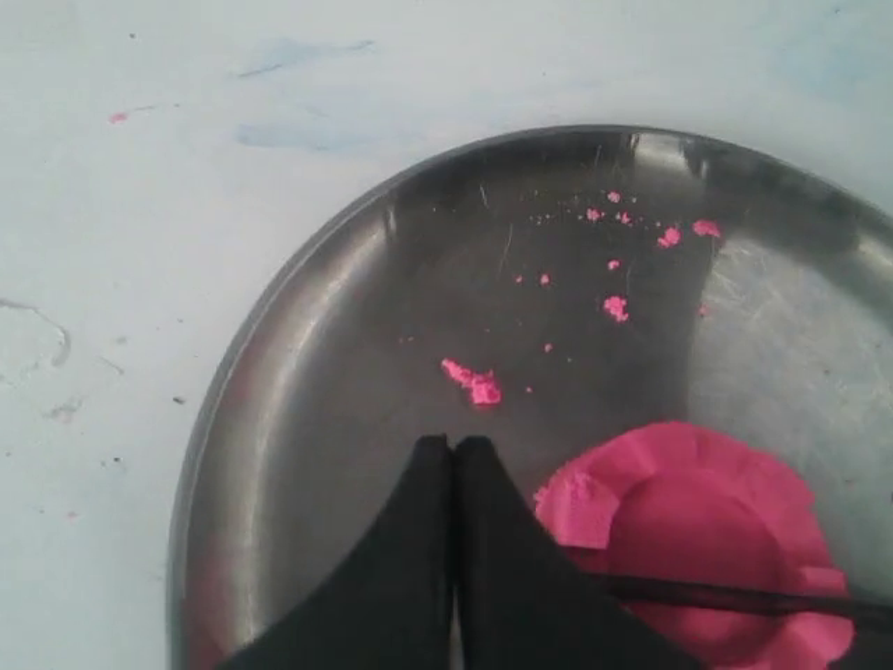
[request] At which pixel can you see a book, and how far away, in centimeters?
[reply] No book in this image.
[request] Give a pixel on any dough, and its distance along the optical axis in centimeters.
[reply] (x=698, y=531), 15.4 cm
